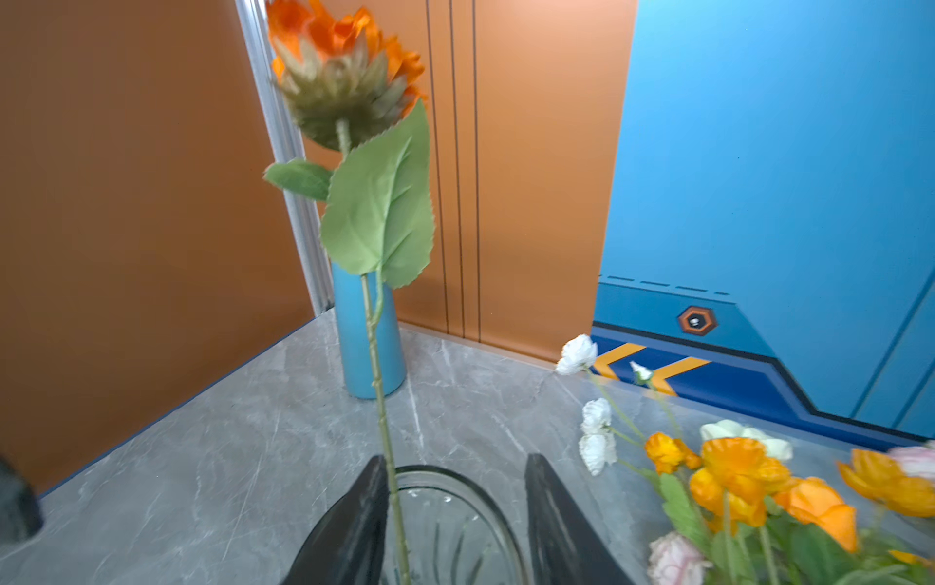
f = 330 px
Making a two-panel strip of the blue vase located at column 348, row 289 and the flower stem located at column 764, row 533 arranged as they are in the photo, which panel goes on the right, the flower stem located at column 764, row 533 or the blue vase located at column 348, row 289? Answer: The flower stem
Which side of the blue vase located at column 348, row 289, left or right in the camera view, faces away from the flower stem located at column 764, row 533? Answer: Left
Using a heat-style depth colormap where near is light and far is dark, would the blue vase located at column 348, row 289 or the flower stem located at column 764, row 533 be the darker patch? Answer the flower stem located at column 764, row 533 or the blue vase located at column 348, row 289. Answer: The blue vase
